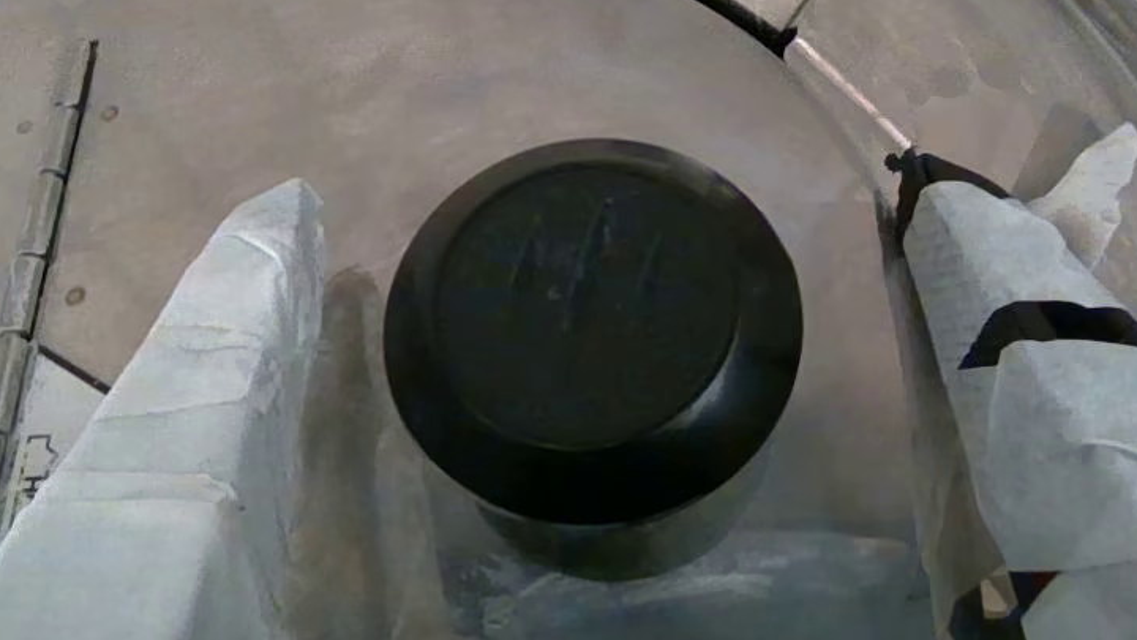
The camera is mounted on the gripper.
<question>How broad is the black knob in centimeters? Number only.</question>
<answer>4.3</answer>
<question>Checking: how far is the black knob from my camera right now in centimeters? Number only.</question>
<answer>10.5</answer>
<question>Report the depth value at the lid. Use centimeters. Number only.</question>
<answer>15.6</answer>
